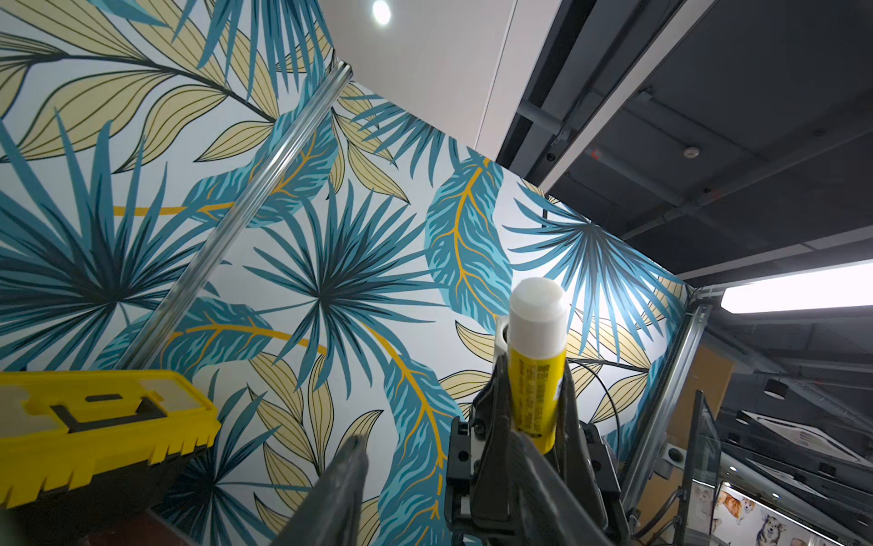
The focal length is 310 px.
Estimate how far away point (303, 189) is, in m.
0.735
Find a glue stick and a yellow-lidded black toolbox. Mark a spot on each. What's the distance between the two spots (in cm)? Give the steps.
Glue stick: pixel (538, 305), depth ≈ 11.6 cm
Yellow-lidded black toolbox: pixel (104, 433), depth ≈ 41.5 cm
Difference in the image plane ≈ 52.6 cm
Depth difference = 41.5 - 11.6 = 29.9 cm
Straight-line distance = √(difference in the image plane² + depth difference²) = √(52.6² + 29.9²) = 60.5 cm
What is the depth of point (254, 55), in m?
0.569
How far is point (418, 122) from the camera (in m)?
0.777
